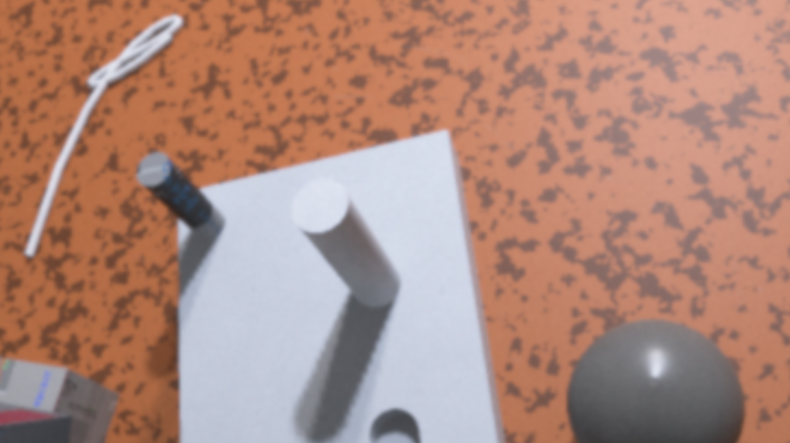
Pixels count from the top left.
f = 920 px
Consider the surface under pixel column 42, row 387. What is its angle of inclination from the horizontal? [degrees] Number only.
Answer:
0
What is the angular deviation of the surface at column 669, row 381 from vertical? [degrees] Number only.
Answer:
81
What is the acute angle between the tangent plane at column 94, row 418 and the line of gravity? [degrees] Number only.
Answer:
0
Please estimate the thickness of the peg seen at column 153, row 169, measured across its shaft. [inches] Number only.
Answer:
0.6
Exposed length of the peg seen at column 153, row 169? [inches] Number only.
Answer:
2.0
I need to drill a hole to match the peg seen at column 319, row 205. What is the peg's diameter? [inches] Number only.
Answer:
0.8
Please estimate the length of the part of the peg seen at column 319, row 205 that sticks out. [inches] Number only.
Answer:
2.7
